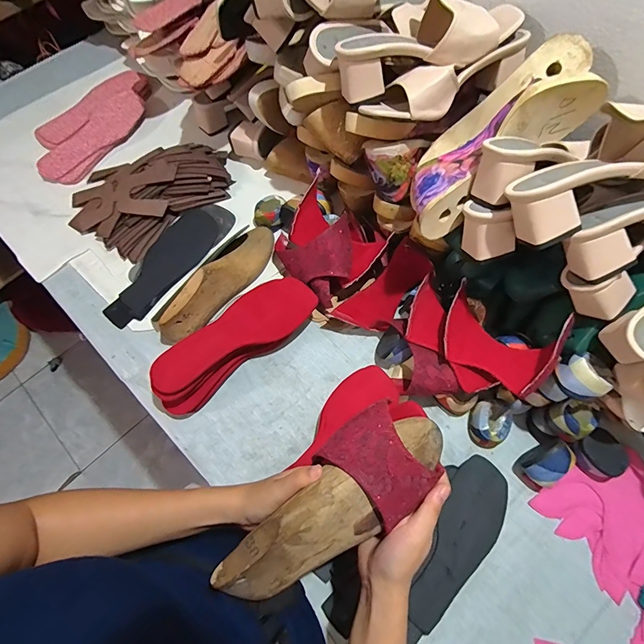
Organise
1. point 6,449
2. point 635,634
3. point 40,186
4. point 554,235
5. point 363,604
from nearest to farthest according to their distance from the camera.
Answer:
point 363,604
point 554,235
point 635,634
point 40,186
point 6,449

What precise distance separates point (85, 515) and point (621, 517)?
63.0cm

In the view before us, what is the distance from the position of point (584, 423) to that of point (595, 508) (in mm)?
122

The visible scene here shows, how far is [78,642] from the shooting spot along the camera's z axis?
0.800 feet

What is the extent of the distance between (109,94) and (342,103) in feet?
1.902

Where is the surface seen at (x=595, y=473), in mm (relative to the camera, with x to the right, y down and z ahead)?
(364, 202, 509)

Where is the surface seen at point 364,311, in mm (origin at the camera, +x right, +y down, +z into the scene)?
(69, -17, 618)

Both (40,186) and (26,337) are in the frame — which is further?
(26,337)

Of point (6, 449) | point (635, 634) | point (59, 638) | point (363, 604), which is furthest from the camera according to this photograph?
point (6, 449)

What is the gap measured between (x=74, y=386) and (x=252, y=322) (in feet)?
3.912

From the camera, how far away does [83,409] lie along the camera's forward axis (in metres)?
1.370

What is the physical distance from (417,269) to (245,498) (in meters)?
0.399

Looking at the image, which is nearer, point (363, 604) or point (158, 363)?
point (363, 604)

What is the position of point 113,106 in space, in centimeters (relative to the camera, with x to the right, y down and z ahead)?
(-42.7, -44.0, 78.1)

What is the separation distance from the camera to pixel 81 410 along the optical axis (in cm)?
137.0

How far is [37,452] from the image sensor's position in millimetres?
1326

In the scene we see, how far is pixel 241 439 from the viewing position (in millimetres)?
547

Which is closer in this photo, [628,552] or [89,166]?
[628,552]

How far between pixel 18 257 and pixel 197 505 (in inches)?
22.19

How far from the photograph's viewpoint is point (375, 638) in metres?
0.326

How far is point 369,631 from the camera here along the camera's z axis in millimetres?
328

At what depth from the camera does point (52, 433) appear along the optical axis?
1.343 metres

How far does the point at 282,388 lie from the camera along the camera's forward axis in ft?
1.893
